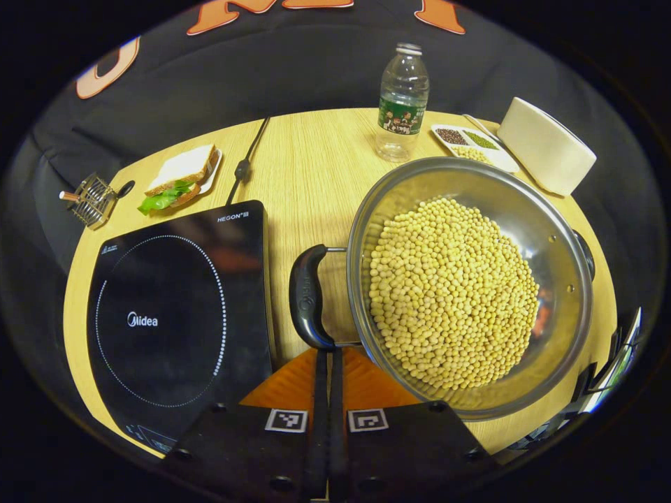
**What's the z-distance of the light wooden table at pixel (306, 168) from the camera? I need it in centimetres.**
roughly 29.8 cm

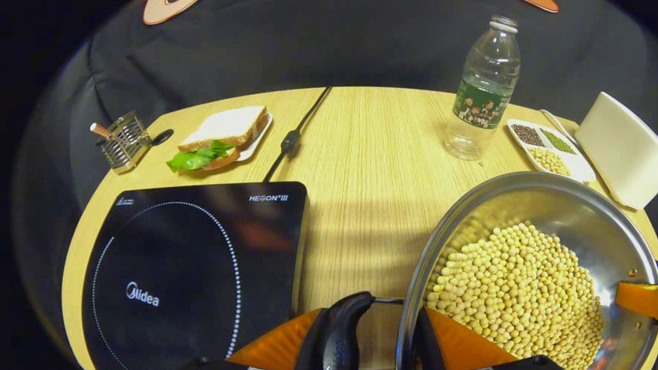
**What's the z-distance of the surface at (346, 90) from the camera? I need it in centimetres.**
roughly 45.5 cm

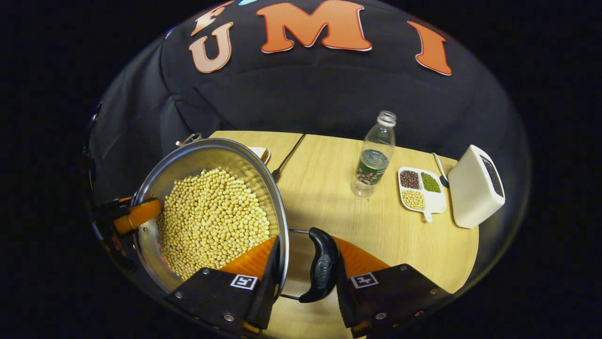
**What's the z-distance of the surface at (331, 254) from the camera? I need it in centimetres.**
roughly 9.8 cm

